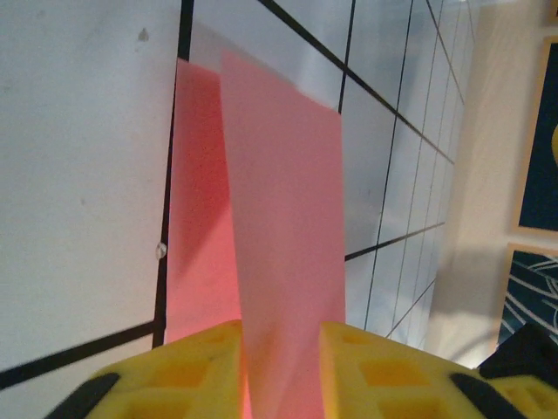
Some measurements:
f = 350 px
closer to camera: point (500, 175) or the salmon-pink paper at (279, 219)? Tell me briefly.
Going with the salmon-pink paper at (279, 219).
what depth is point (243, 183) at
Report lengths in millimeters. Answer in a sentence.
Point (243, 183) sits about 99 mm away.
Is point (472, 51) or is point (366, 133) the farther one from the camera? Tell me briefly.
Point (472, 51), I'd say.
